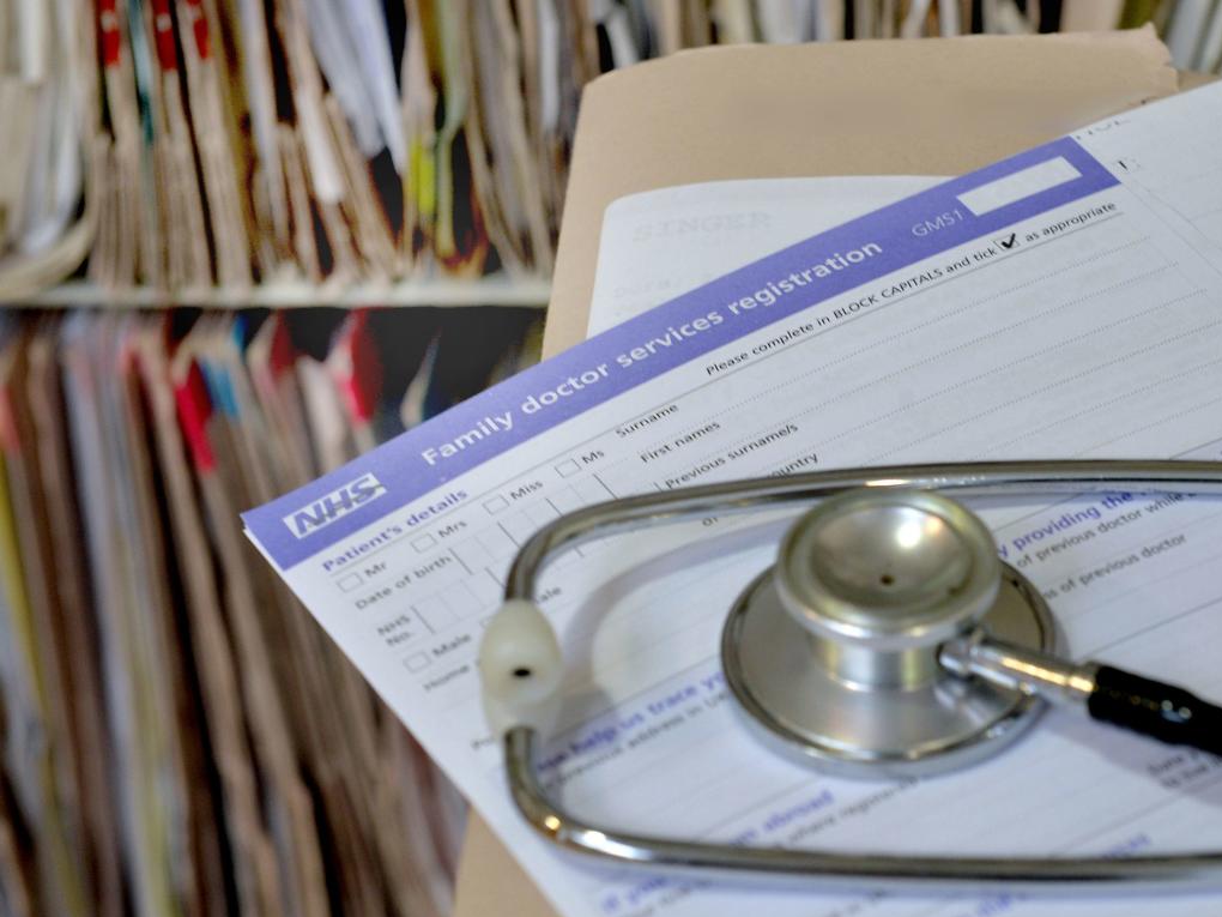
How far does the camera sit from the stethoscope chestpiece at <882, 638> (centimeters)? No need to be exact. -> The stethoscope chestpiece at <882, 638> sits about 34 cm away.
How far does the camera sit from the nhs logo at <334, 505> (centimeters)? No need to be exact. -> The nhs logo at <334, 505> sits about 39 cm away.
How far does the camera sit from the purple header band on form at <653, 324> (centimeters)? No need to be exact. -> The purple header band on form at <653, 324> sits about 42 cm away.
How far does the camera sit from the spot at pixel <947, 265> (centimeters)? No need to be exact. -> The spot at pixel <947, 265> sits about 43 cm away.
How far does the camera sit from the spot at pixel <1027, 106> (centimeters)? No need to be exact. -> The spot at pixel <1027, 106> sits about 47 cm away.
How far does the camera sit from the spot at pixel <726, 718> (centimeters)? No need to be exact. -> The spot at pixel <726, 718> sits about 35 cm away.
